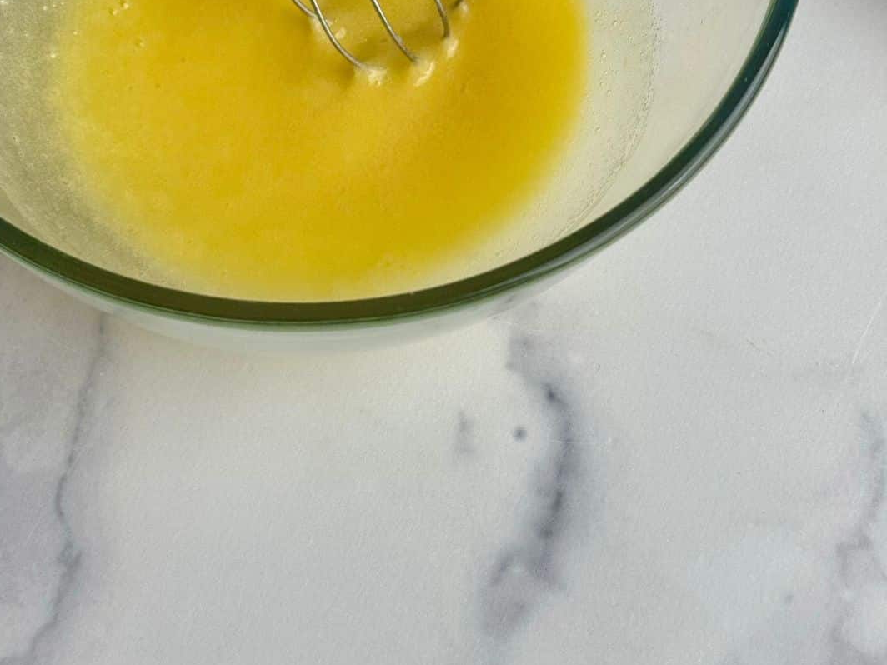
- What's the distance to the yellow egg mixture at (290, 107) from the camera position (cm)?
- About 56.2 centimeters from the camera.
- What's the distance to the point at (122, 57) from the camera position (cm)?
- About 57.4 centimeters from the camera.
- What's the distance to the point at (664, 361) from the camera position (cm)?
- About 54.5 centimeters from the camera.
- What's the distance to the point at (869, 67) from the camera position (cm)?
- About 58.7 centimeters from the camera.
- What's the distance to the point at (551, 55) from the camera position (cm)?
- About 57.1 centimeters from the camera.
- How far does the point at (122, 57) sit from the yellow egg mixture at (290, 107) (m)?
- Close to 0.050 meters.
